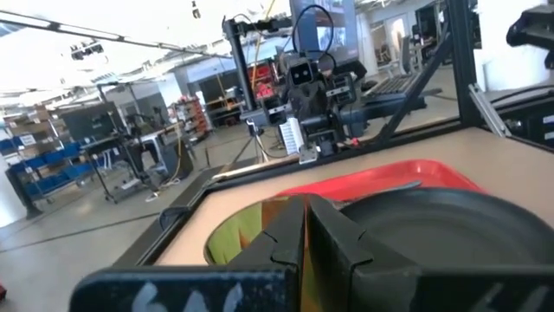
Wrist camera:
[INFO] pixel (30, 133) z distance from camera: 540 centimeters
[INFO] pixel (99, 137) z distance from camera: 540 centimeters
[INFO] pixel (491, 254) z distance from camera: 30 centimeters
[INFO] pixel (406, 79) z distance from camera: 142 centimeters
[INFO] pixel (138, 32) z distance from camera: 557 centimeters
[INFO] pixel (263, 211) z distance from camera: 22 centimeters
